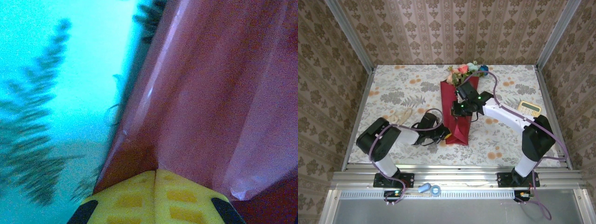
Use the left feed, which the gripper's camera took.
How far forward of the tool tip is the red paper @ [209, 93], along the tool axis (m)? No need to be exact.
0.01 m
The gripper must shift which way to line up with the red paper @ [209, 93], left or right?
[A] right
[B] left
A
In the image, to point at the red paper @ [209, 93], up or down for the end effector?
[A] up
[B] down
A
